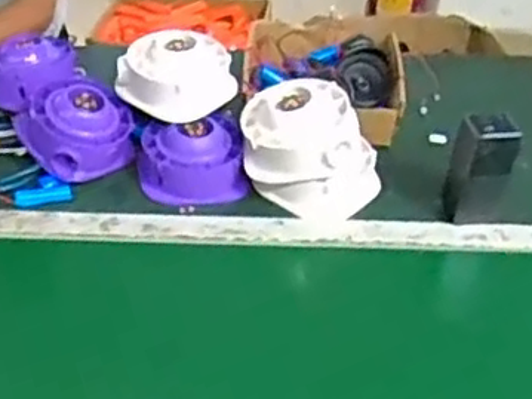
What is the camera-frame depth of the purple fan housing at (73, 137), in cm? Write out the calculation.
Edges: (14, 127), (134, 127)
Actual size across the view ≈ 15.3 cm
Size in the image = 134 − 14 = 120 px
Focal length ≈ 860 px
Depth = focal length × actual size ÷ size in the image = 860 × 15.3 ÷ 120 = 109.7 cm
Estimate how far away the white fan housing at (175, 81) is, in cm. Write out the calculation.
Edges: (113, 83), (238, 83)
Actual size across the view ≈ 16.1 cm
Size in the image = 238 − 113 = 125 px
Depth = focal length × actual size ÷ size in the image = 860 × 16.1 ÷ 125 = 110.8 cm
